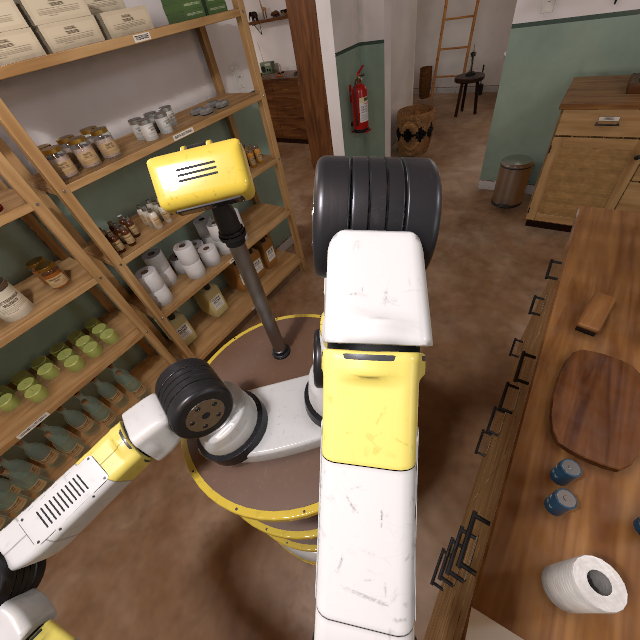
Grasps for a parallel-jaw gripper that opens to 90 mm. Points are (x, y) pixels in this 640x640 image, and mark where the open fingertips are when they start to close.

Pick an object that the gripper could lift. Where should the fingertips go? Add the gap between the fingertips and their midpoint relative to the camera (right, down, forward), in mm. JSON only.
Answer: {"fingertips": [[569, 549], [609, 623]], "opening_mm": 82, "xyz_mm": [384, 378, 448]}

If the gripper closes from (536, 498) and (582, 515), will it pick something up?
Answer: Yes

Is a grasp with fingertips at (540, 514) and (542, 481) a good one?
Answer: No

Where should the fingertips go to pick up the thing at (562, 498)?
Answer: [[545, 488], [573, 518]]

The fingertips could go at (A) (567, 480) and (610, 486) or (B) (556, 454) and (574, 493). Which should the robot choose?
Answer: B

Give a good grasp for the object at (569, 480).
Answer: [[551, 460], [578, 485]]

